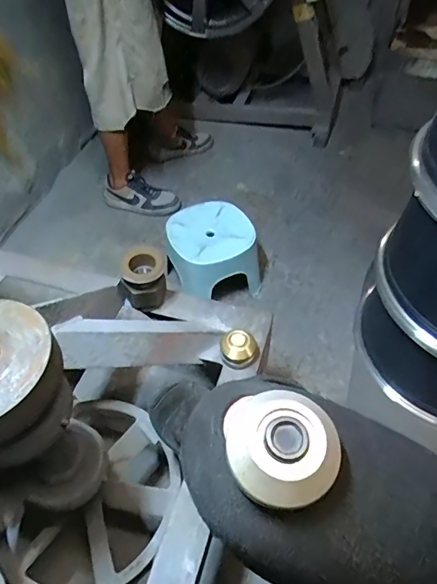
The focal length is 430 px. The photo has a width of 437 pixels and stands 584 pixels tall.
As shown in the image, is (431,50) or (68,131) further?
(431,50)

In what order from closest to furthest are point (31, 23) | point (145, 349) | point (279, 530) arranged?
point (279, 530) < point (145, 349) < point (31, 23)

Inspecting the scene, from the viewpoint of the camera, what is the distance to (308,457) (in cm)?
23.3

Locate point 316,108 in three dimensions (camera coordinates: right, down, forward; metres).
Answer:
(0.362, -0.676, 1.589)

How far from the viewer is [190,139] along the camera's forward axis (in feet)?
5.100

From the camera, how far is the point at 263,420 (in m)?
0.243

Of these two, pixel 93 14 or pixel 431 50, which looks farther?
pixel 431 50

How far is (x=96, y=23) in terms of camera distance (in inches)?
39.35

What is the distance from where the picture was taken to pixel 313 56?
1441 mm

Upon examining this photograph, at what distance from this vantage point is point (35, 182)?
4.494 feet

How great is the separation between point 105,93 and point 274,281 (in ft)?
2.233

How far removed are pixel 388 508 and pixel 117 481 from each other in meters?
0.562

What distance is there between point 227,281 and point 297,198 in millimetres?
463

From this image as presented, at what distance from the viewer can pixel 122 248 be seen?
138.2cm

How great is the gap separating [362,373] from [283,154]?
98.1cm

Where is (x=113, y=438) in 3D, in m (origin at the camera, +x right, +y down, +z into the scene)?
(-0.241, 0.335, 0.987)

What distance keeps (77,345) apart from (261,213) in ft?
2.962

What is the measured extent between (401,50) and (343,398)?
1533 millimetres

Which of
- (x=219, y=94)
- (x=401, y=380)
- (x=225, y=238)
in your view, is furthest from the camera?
(x=219, y=94)

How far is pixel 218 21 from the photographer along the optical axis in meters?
1.206

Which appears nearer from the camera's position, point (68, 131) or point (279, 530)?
point (279, 530)

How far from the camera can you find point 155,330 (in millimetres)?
724

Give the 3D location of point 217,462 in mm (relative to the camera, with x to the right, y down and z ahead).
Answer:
(-1, 103, 261)
